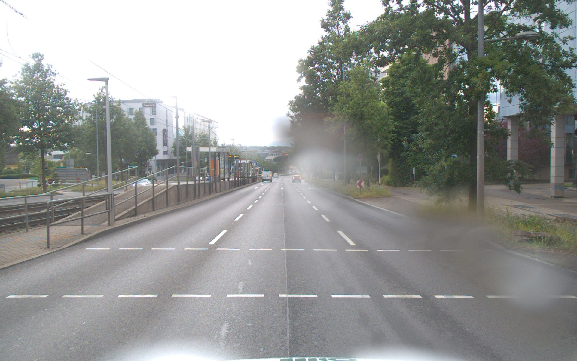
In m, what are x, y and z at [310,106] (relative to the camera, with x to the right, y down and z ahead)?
(1.75, -6.80, 48.59)

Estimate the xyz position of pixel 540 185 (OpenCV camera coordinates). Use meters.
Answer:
(23.13, 0.71, 45.39)

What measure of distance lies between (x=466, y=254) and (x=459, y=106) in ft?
25.6

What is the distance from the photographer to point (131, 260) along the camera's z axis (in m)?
8.91

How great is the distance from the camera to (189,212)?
2050 centimetres

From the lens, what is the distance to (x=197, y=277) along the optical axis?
7.44 meters

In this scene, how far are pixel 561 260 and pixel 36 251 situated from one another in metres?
10.3

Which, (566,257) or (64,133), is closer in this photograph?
(566,257)

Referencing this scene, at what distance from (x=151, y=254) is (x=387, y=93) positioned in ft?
150

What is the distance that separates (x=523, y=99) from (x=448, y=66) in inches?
130

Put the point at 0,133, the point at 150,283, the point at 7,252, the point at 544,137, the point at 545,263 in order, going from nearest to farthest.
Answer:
1. the point at 150,283
2. the point at 545,263
3. the point at 7,252
4. the point at 544,137
5. the point at 0,133

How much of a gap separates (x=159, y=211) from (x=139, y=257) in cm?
1044

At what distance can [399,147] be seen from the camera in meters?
49.1

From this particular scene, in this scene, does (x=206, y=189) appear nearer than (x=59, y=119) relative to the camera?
Yes

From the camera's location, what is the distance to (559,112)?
14.6 m

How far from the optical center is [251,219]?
17435mm

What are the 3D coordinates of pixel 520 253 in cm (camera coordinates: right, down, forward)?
(478, 152, 1019)

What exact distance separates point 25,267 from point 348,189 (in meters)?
32.5

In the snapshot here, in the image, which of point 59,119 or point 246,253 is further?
point 59,119

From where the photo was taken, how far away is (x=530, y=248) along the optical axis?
10505 mm

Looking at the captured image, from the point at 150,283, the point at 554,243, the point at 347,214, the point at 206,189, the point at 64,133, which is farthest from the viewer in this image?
the point at 64,133

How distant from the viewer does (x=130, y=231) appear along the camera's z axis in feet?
44.8

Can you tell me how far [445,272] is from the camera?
8.17 meters
